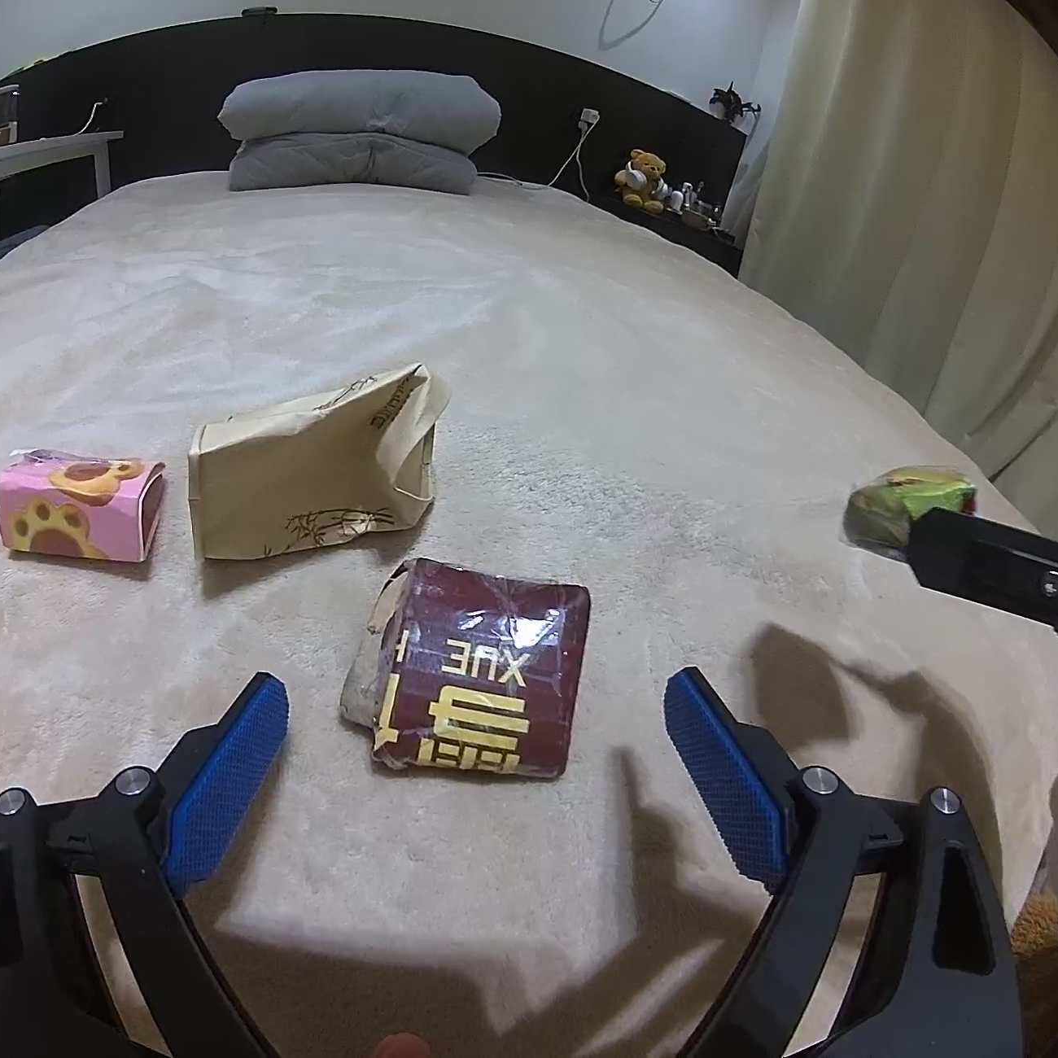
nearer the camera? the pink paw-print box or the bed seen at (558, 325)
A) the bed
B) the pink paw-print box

B

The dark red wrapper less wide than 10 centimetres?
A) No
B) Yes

B

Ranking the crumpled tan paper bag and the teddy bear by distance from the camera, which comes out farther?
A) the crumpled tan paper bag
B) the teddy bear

B

